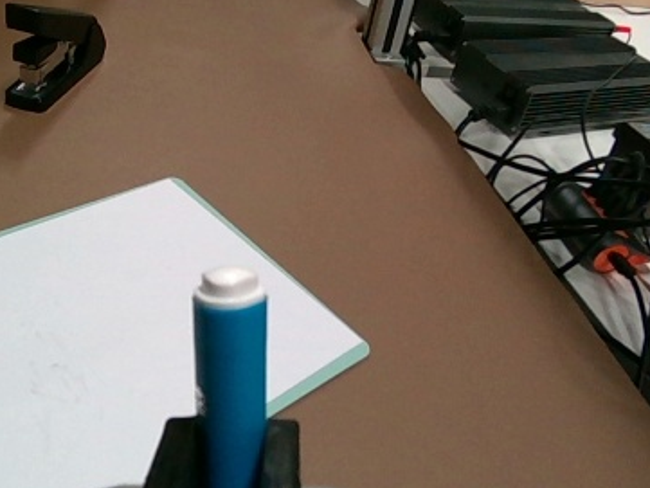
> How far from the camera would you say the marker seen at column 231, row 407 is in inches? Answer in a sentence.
In camera coordinates, the marker seen at column 231, row 407 has a depth of 5.5 inches.
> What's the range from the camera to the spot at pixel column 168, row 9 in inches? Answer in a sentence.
The distance between the lens and the spot at pixel column 168, row 9 is 32.5 inches.
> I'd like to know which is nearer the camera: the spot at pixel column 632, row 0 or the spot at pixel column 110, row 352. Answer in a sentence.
When the spot at pixel column 632, row 0 and the spot at pixel column 110, row 352 are compared by distance to the camera, the closer is the spot at pixel column 110, row 352.
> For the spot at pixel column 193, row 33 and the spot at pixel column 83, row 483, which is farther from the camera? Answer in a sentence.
For the spot at pixel column 193, row 33 versus the spot at pixel column 83, row 483, the deeper object is the spot at pixel column 193, row 33.
